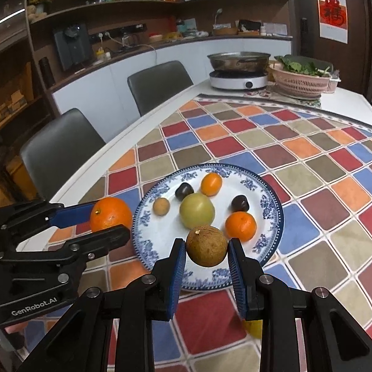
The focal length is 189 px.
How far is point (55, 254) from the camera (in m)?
0.084
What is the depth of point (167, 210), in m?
0.279
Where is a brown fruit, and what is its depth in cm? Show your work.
Location: (207, 246)
Edges: (206, 225), (206, 267)
Span in the image = 267 - 225 = 42 px
Physical span ≈ 2.7 cm
Distance from the camera = focal length * physical span / span in the image = 189 * 2.7 / 42 = 12.2 cm
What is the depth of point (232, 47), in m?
1.420
